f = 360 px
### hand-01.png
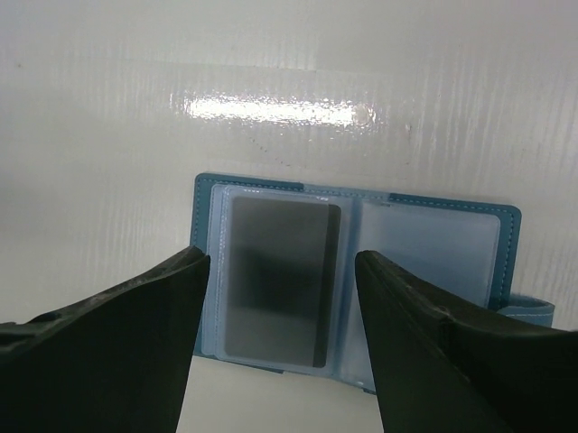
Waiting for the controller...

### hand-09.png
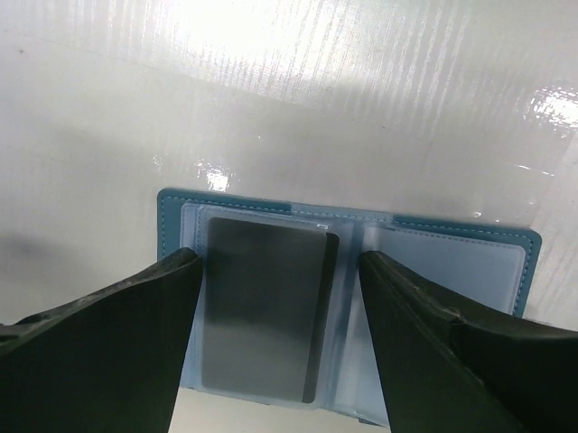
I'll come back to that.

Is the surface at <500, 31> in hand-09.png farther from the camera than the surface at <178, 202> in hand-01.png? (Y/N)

N.

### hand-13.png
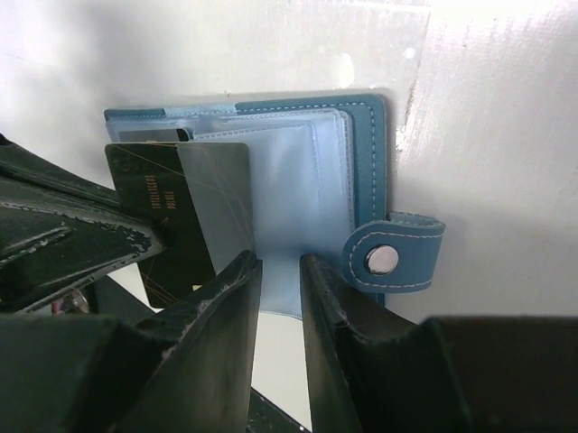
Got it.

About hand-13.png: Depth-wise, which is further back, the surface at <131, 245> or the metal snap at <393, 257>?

surface at <131, 245>

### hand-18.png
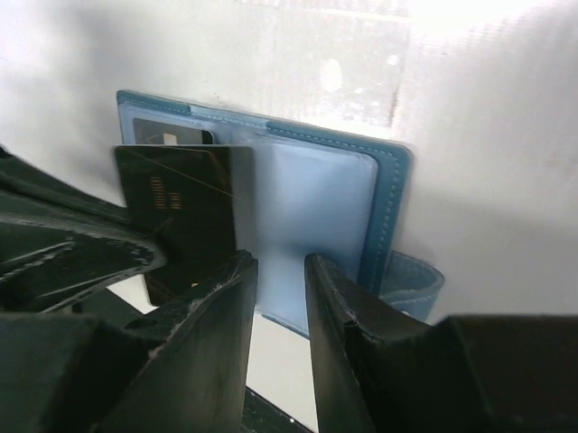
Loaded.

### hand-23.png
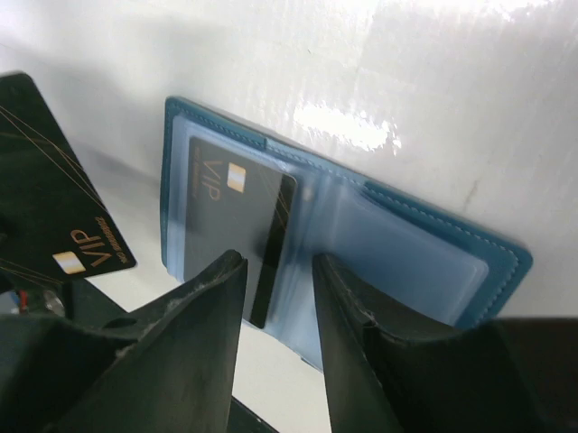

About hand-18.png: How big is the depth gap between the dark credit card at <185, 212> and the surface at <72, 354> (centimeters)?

11.9

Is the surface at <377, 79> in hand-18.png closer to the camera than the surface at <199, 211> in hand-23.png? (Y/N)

Y.

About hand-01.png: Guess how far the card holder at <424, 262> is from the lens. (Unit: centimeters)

17.3

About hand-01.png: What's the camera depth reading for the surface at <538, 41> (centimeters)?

15.9

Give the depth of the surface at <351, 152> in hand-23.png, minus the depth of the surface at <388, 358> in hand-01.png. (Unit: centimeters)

2.6

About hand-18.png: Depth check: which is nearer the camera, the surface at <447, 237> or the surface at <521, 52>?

surface at <521, 52>

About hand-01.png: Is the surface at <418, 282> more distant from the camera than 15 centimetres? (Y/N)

N.

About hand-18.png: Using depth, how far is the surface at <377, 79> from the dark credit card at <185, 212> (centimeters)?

9.1

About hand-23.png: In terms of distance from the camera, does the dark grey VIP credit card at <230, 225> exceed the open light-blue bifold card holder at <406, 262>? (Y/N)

Y.

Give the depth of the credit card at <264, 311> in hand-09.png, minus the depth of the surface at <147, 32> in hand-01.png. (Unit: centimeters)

-2.4

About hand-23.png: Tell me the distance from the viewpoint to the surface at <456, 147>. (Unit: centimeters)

11.1

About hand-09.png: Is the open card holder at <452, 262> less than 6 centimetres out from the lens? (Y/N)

N.

